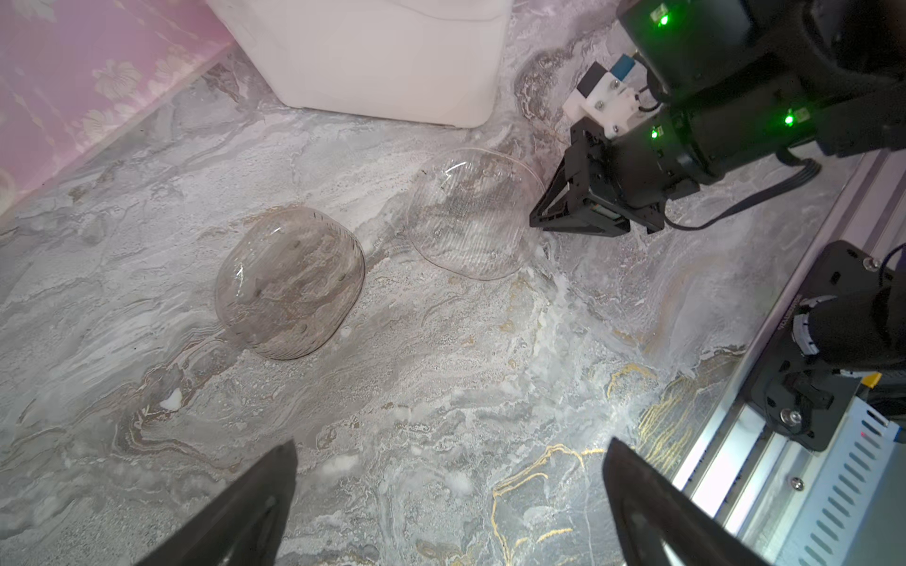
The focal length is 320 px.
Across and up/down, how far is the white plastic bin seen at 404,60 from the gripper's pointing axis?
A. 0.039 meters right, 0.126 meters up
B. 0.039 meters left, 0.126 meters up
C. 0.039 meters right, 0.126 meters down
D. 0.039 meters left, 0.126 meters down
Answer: B.
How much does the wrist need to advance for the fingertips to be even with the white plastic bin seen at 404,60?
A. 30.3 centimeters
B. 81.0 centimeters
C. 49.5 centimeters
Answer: A.
